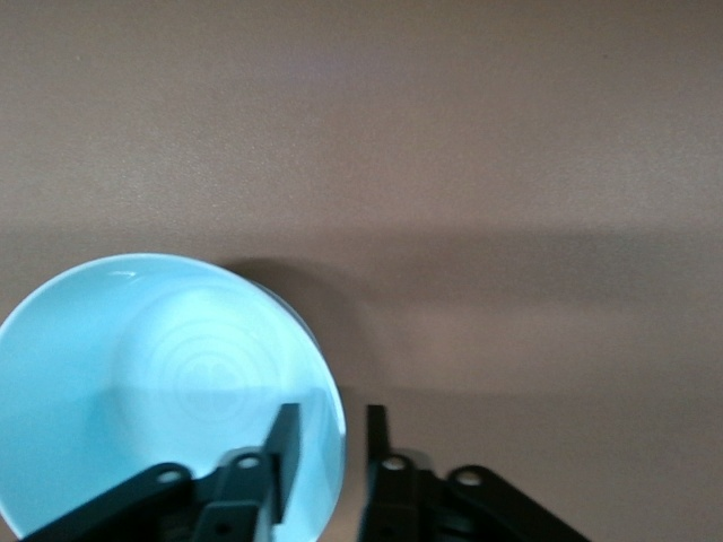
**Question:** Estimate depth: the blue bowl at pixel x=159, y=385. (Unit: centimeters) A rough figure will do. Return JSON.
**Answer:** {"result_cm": 17}

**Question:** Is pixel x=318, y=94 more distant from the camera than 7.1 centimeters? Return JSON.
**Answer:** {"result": true}

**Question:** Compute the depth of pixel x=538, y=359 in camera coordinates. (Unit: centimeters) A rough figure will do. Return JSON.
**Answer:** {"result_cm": 17}

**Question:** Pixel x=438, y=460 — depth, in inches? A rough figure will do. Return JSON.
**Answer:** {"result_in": 7}

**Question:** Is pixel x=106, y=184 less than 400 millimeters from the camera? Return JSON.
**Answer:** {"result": true}

